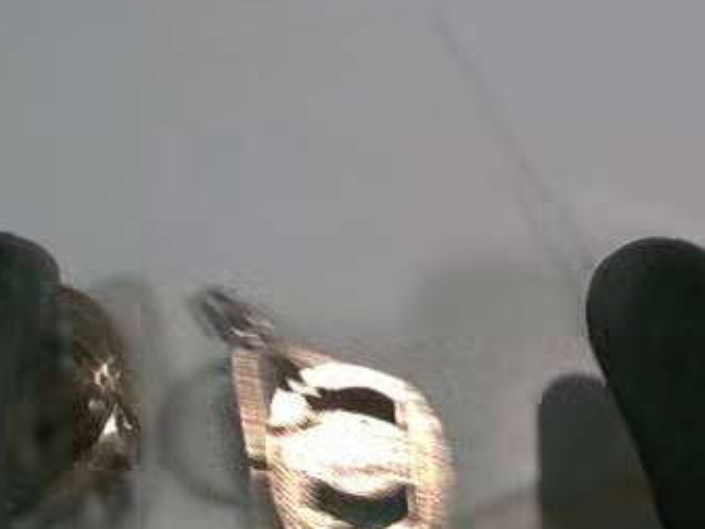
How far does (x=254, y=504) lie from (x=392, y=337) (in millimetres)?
31

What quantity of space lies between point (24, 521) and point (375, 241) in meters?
0.07

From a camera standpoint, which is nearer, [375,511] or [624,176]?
[375,511]

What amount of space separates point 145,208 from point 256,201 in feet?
0.06

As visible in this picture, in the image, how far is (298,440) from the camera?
0.346ft

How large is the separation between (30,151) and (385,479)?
0.301ft

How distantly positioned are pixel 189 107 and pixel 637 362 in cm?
9.7

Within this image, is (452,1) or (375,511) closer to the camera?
(375,511)

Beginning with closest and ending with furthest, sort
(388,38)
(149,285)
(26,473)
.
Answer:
(26,473)
(149,285)
(388,38)

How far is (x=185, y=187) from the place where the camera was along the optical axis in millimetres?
143

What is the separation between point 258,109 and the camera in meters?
0.16

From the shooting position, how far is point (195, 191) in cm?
14.2

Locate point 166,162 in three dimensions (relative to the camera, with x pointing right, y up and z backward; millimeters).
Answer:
(-33, 18, -147)

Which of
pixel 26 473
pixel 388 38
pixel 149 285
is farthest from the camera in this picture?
pixel 388 38

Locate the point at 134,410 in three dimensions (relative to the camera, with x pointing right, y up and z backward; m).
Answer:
(-0.029, -0.020, -0.110)

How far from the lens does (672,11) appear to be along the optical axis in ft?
0.59

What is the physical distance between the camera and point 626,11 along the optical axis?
0.589 feet

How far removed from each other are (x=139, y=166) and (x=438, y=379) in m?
0.07

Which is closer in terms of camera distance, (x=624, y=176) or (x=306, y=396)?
(x=306, y=396)

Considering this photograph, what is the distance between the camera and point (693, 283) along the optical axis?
0.291 feet

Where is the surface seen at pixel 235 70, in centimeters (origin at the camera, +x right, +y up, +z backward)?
(-2.4, 3.9, -16.7)

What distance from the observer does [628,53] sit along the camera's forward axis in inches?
6.64

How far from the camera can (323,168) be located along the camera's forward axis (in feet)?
0.48
